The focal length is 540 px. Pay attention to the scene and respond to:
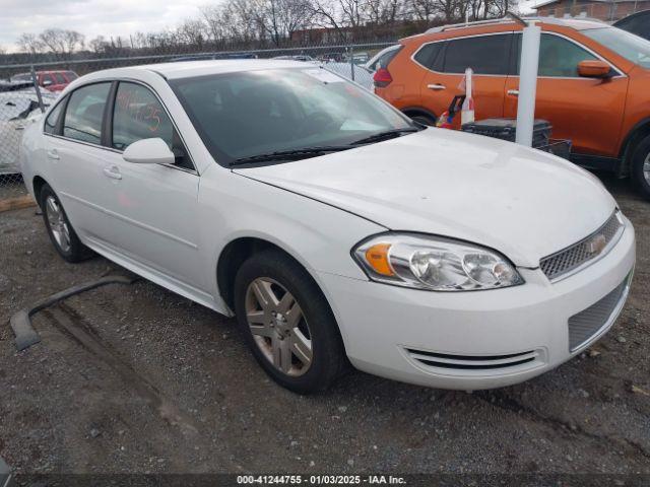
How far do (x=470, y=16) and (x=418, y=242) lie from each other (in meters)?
39.9

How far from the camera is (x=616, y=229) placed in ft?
8.87

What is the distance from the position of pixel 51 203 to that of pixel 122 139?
1.63m

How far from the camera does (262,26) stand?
35844mm

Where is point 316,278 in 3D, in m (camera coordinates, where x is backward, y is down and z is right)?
(-2.31, 0.15, -0.04)

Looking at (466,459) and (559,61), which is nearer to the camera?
(466,459)

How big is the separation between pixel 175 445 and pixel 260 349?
630 millimetres

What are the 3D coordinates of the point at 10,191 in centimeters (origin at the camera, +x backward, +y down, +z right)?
(-797, -77, -464)

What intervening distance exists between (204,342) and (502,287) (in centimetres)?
194

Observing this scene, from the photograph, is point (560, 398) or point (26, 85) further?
point (26, 85)

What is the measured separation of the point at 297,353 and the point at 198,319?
1.25 metres

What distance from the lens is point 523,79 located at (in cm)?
466

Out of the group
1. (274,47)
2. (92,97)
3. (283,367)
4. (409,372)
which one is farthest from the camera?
(274,47)

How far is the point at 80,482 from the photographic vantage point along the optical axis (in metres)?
2.30

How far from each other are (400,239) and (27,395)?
2225 mm

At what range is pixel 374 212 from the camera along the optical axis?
2248 millimetres

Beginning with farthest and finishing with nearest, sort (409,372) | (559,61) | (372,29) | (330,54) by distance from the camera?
(372,29) → (330,54) → (559,61) → (409,372)

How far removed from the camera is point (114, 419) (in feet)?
8.74

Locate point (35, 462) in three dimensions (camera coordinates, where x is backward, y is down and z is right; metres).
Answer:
(-2.44, 0.99, -1.31)

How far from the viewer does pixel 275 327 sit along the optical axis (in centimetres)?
268

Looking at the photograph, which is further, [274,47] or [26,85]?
[274,47]

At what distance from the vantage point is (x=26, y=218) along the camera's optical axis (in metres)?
6.56

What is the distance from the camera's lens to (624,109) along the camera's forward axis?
5.17 meters
